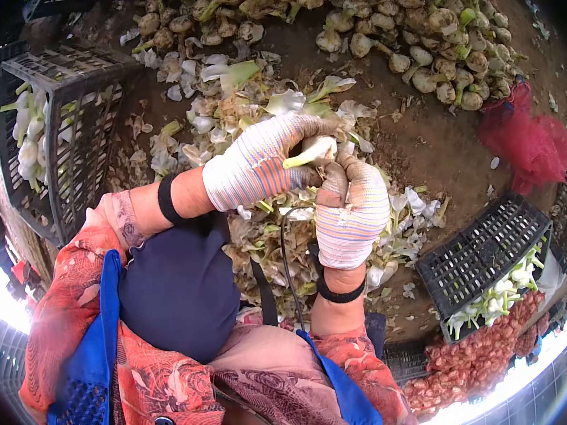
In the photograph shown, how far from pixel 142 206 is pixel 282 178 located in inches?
6.86

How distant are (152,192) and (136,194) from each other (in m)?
0.03

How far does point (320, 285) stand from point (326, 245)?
8.7cm

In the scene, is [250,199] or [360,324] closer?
[250,199]

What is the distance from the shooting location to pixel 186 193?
22.9 centimetres

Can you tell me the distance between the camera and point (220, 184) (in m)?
0.22

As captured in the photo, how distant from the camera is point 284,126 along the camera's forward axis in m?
0.20

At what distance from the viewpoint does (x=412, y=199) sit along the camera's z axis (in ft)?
1.51

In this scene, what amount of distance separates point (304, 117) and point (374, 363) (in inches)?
11.88

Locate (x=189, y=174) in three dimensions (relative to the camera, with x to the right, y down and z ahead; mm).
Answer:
(-107, -43, 229)

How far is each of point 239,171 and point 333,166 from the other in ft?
0.32

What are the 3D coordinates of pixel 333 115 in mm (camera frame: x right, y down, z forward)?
(97, -189, 386)

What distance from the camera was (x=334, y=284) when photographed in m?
0.26

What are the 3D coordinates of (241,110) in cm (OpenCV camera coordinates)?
(-7.2, -17.8, 34.5)

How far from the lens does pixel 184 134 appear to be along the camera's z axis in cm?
44.9

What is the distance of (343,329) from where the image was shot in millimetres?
288

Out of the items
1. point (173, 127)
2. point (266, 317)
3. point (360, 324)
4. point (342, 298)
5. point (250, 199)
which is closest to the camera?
point (250, 199)

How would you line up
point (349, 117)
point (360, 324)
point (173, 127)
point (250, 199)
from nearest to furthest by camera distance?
point (250, 199) → point (360, 324) → point (349, 117) → point (173, 127)

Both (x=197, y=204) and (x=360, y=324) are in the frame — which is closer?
(x=197, y=204)

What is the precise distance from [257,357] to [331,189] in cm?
19.3

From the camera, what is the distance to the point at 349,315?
0.28 m

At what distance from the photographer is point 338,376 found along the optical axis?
187mm

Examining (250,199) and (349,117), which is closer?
(250,199)
